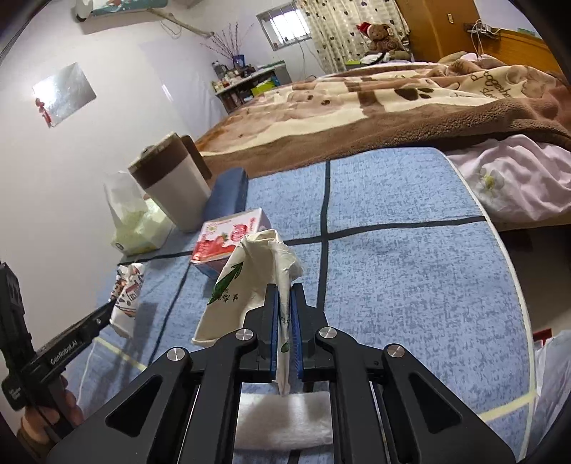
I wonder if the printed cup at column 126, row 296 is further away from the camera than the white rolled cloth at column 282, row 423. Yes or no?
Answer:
Yes.
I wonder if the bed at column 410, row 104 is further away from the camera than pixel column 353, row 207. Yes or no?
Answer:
Yes.
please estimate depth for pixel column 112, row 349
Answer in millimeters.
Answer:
It's roughly 202 mm from the lens.
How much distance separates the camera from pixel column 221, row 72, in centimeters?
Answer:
It's about 192.5 cm away.
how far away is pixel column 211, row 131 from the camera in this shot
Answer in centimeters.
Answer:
Somewhere near 89.9 cm.
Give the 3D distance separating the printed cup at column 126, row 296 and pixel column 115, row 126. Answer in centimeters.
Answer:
About 148.5 cm, straight-line.
